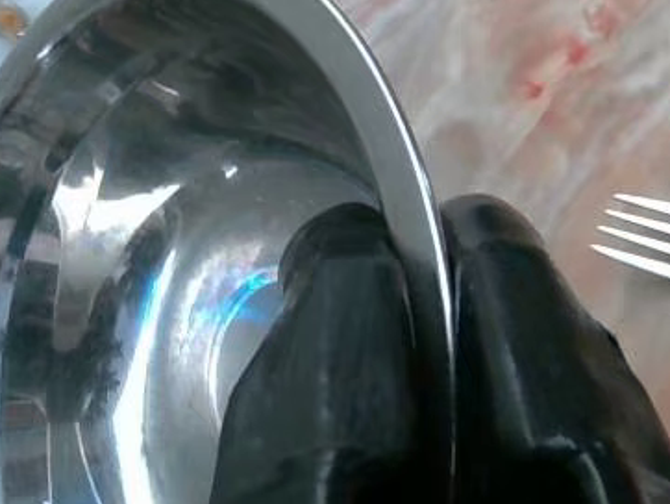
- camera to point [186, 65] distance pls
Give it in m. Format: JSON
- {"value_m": 0.140}
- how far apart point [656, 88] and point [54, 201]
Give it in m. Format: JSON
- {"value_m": 0.211}
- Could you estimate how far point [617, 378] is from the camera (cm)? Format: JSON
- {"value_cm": 6.4}
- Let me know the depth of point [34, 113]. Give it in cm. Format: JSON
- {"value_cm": 15.5}
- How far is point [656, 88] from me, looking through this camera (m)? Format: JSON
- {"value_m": 0.266}
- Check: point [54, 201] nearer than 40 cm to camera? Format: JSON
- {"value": true}
